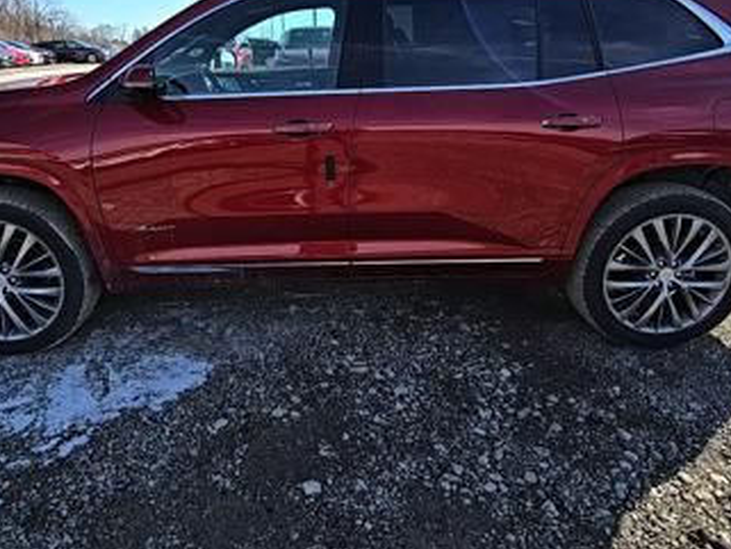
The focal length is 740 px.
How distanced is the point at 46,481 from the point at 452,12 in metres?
2.62

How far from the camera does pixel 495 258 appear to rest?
360cm

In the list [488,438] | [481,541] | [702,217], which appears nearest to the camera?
[481,541]

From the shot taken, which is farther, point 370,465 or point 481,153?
point 481,153

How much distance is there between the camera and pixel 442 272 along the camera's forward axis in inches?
142

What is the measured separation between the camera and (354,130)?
3.30 meters

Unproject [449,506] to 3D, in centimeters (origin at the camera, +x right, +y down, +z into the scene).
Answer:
(29, 80, 262)

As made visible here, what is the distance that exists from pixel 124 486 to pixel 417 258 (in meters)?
1.65

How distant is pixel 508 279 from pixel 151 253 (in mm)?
1740

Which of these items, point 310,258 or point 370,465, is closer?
point 370,465

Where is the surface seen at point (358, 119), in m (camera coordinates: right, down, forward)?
(-0.03, -0.70, 3.30)

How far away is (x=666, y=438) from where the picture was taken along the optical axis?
3.04 metres

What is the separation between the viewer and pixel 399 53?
133 inches

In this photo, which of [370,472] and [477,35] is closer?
[370,472]

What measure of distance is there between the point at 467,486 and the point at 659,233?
1.67 metres

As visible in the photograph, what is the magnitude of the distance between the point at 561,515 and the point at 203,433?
1.37m

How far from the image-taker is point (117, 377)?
11.0 feet

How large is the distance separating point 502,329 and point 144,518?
2054mm

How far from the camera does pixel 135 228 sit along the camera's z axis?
3.40 meters

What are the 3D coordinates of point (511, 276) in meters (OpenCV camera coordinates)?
(0.71, 0.01, 3.66)

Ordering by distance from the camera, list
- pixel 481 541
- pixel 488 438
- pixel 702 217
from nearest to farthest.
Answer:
pixel 481 541 < pixel 488 438 < pixel 702 217

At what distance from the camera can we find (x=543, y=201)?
3.48 metres

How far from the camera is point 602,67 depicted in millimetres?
3456
